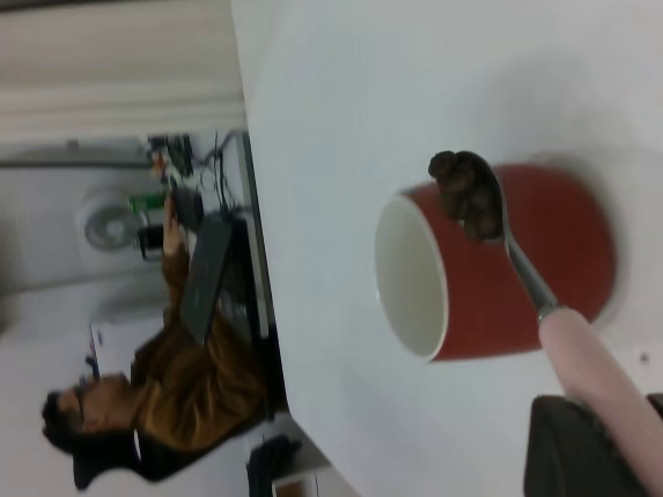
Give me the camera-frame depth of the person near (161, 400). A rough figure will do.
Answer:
Roughly 191 centimeters
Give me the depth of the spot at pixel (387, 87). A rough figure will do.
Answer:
Roughly 51 centimeters
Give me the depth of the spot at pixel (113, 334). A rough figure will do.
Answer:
Roughly 276 centimeters
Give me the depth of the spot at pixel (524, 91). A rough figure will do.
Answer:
Roughly 36 centimeters
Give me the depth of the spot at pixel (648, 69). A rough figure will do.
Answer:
Roughly 28 centimeters
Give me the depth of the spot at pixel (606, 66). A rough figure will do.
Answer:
Roughly 30 centimeters
